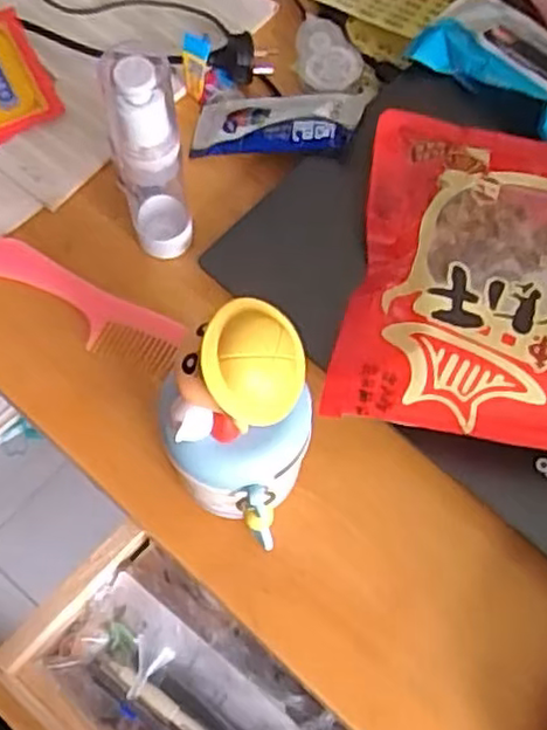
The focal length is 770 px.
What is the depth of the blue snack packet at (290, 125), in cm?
57.1
